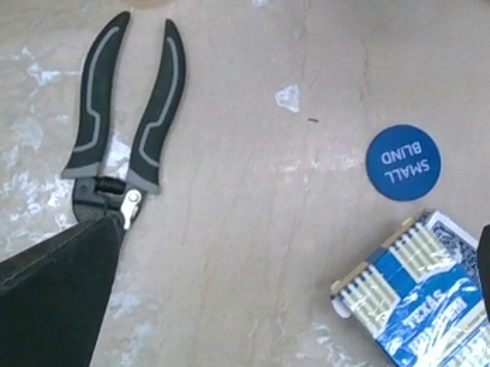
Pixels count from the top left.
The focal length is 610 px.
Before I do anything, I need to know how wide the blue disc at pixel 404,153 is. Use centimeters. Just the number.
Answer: 4.8
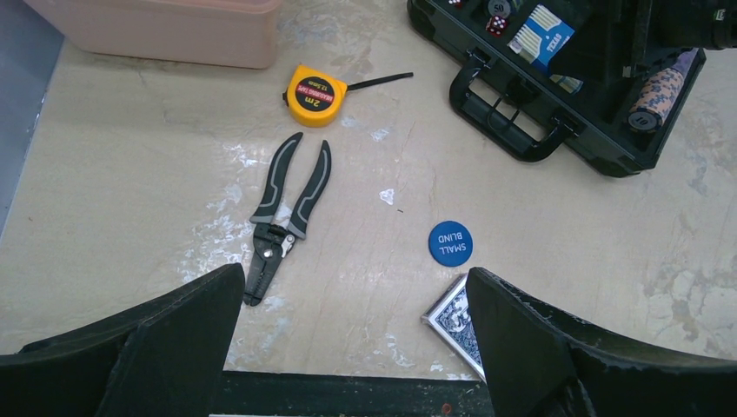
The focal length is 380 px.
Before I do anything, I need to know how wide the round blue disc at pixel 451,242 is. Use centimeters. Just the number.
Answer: 4.9
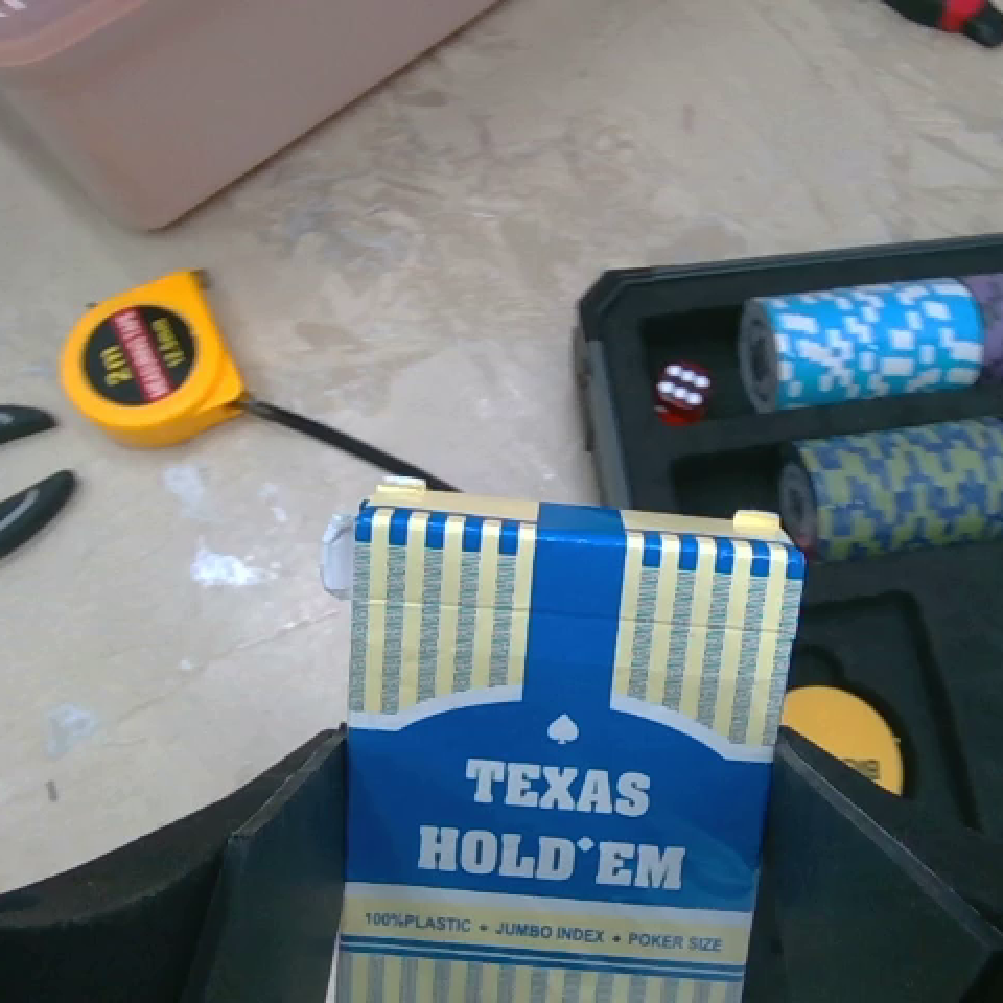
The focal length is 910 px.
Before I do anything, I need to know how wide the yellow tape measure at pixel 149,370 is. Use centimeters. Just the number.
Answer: 5.5
